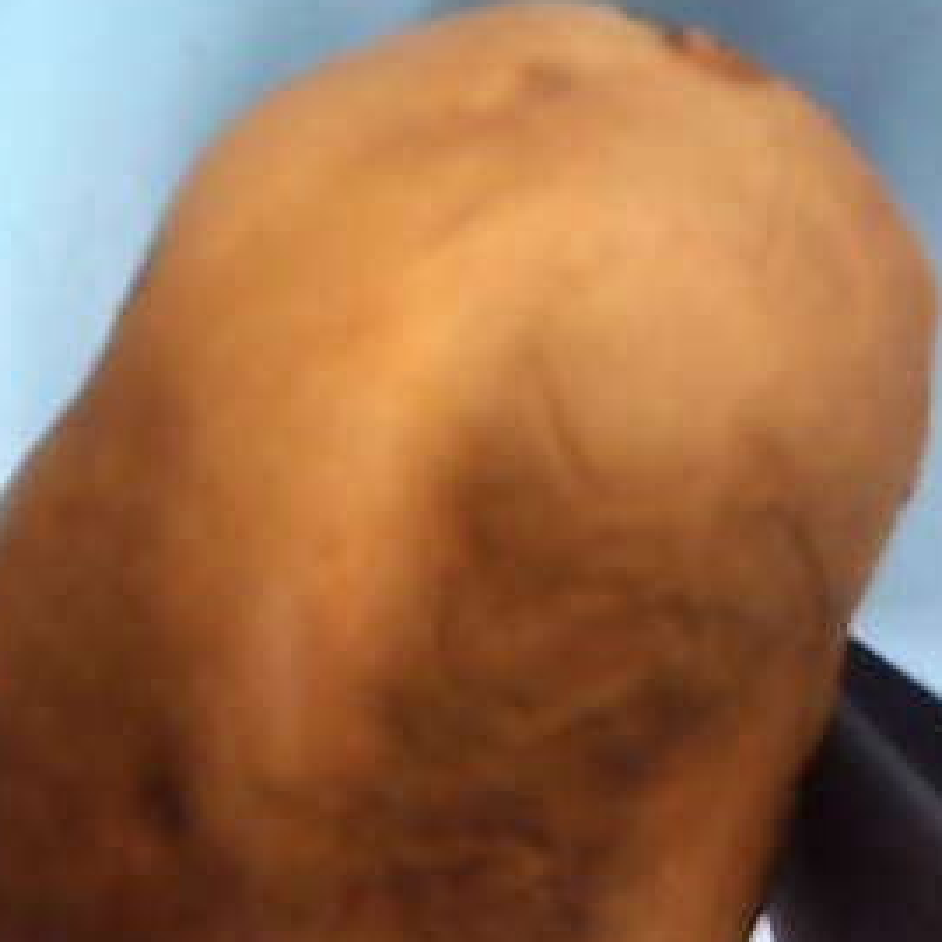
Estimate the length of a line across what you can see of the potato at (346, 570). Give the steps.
True size ~ 5.0 cm
Edges: (32, 455), (814, 743)
Size in the image = sqrt((814 - 32)**2 + (743 - 455)**2) = 833 px
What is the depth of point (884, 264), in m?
0.09
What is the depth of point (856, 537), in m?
0.09
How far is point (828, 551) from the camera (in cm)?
8.9
